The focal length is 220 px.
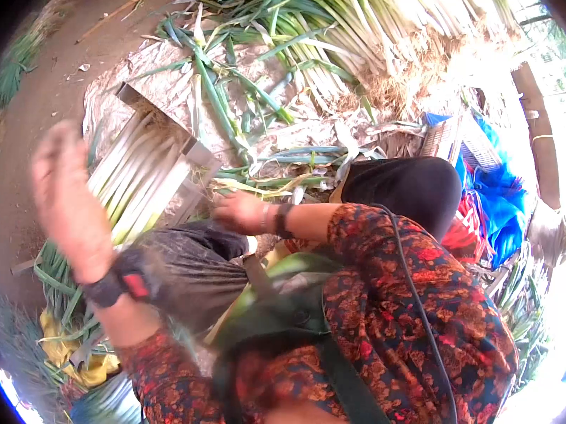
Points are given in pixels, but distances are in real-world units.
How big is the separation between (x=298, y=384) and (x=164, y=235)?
0.29m

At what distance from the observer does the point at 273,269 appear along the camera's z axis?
367 mm

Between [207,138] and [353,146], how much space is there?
509 millimetres

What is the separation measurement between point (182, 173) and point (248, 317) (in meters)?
0.36

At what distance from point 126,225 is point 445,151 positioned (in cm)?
102.5

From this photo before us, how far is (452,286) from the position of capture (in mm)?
137

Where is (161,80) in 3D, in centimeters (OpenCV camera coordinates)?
(-48.7, -53.0, 65.3)

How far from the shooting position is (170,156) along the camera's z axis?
45.0 cm

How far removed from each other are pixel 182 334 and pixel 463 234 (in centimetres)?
85.1

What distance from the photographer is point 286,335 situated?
0.23 metres

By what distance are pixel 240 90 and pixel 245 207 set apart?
51.6 cm

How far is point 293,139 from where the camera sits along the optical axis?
719mm

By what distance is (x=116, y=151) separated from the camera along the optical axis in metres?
0.43

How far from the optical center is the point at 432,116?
760 millimetres

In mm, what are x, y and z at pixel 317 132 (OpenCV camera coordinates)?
(120, -282, 723)

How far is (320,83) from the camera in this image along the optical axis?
2.270 ft

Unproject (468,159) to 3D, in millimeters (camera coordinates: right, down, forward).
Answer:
(837, -250, 697)

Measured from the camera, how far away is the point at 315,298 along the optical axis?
258 mm
